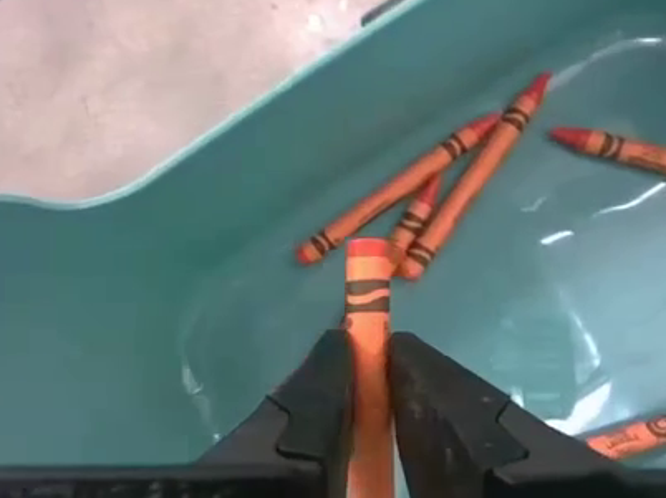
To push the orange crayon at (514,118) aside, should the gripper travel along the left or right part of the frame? right
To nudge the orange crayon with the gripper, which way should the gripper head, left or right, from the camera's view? right
